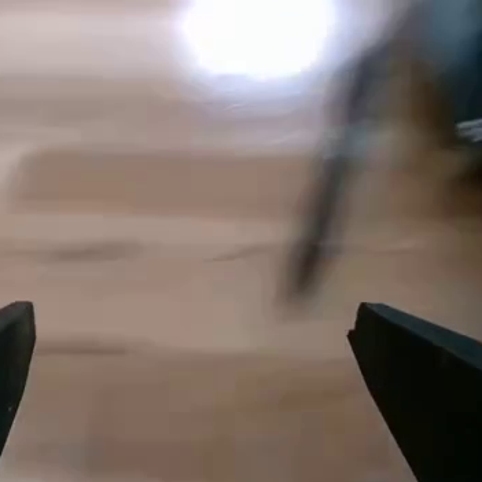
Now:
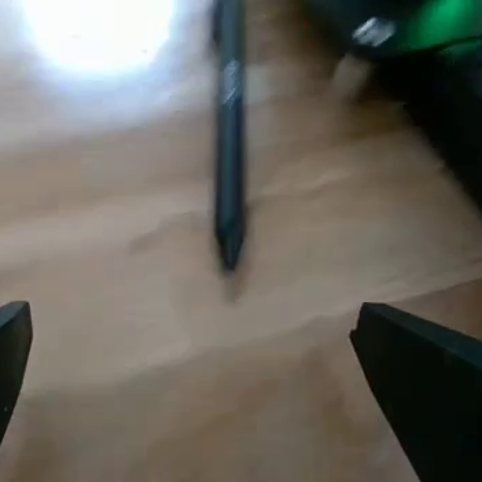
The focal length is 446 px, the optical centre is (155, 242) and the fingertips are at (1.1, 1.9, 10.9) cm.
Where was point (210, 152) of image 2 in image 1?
[314, 195]
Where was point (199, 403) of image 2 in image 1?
[243, 388]
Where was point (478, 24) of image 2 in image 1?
out of view
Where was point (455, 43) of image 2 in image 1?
out of view
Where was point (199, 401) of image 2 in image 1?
[244, 387]
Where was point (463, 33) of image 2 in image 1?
out of view
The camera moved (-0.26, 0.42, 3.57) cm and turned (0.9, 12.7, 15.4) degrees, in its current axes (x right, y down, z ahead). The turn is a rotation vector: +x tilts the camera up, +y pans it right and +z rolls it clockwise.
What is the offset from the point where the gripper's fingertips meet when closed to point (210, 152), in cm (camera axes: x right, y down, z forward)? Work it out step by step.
Same point in image 1: (314, 195)
Lens distortion: small
Without the rotation = (314, 195) rotated by (-0.9, -12.7, -15.4) degrees = (194, 178)
Parallax in y = 178 − 152 = 26 px
Pixels from centre = 178 − 242 = -64 px
Depth = (focal length × move down − pixels from centre × move ahead) / parallax = (446 × 0.42 − (-64) × 3.57) / 26 = (187.32 − (-228.48)) / 26 = 415.8 / 26 = 16.0 cm
Right of the camera = (x − centre x) × depth / focal length = (210 − 155) × 16.0 / 446 = 2.0 cm
Down from the camera = (y − centre y) × depth / focal length = (152 − 242) × 16.0 / 446 = -3.2 cm
Offset = (right, down, depth) − fingertips = (2.0, -3.2, 16.0) − (1.1, 1.9, 10.9) = (0.9, -5.1, 5.1) cm
Between the fingers? no
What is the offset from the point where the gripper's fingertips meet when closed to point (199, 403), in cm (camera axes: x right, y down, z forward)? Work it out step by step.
Same point in image 1: (243, 388)
Lens distortion: small
Without the rotation = (243, 388) rotated by (-0.9, -12.7, -15.4) degrees = (180, 377)
Parallax in y = 377 − 403 = -26 px
Pixels from centre = 377 − 242 = 135 px
Depth = (focal length × move down − pixels from centre × move ahead) / parallax = (446 × 0.42 − 135 × 3.57) / (-26) = (187.32 − 481.95) / (-26) = -294.63 / (-26) = 11.3 cm
Right of the camera = (x − centre x) × depth / focal length = (199 − 155) × 11.3 / 446 = 1.1 cm
Down from the camera = (y − centre y) × depth / focal length = (403 − 242) × 11.3 / 446 = 4.1 cm
Offset = (right, down, depth) − fingertips = (1.1, 4.1, 11.3) − (1.1, 1.9, 10.9) = (0.0, 2.2, 0.4) cm
Between the fingers? no
